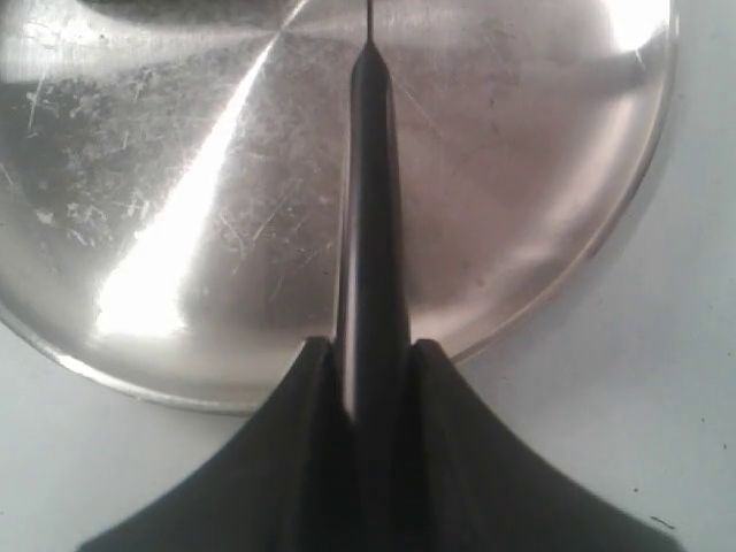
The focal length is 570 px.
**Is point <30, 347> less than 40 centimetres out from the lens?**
yes

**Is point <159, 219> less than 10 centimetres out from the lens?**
no

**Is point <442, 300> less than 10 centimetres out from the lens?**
no

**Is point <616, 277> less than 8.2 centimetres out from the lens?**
no

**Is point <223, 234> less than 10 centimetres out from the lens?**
no

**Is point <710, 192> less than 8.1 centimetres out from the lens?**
no

